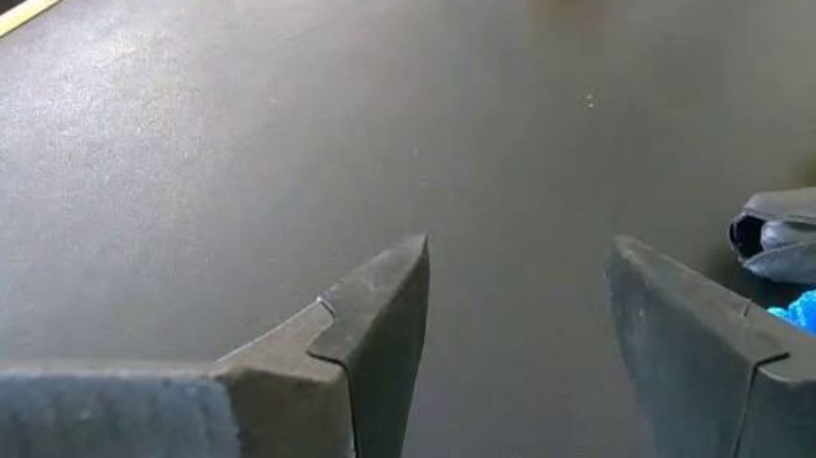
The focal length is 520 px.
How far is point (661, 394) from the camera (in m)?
0.082
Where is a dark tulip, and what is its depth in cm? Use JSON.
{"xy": [800, 229], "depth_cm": 17.1}
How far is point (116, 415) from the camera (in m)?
0.035
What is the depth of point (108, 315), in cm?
18.5
